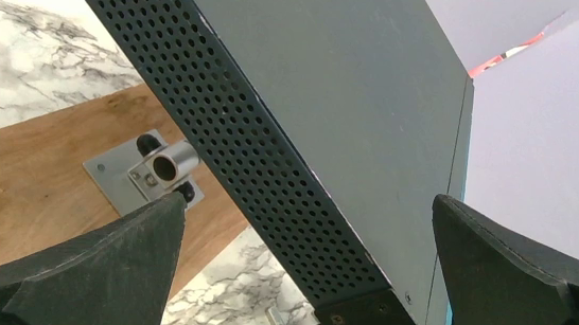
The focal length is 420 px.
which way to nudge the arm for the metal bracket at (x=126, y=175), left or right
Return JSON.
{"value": "left"}

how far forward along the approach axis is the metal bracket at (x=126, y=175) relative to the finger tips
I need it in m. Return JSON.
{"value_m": 0.180}

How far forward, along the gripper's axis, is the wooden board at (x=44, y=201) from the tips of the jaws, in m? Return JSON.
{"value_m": 0.121}

